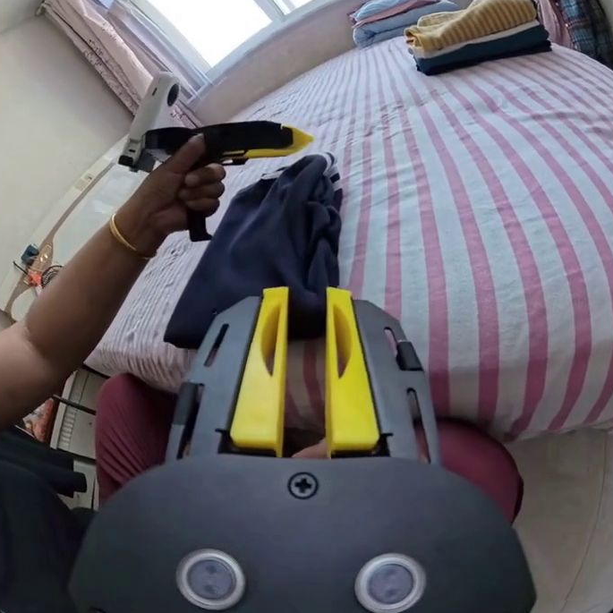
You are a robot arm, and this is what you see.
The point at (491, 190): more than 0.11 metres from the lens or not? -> Yes
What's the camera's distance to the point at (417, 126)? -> Approximately 0.323 metres
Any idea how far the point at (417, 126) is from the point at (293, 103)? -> Approximately 0.864 metres
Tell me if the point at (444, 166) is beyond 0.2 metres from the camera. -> Yes
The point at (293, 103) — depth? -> Approximately 0.890 metres
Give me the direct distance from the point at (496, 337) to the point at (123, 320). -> Approximately 0.848 metres
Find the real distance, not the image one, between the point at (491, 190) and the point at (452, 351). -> Approximately 0.169 metres
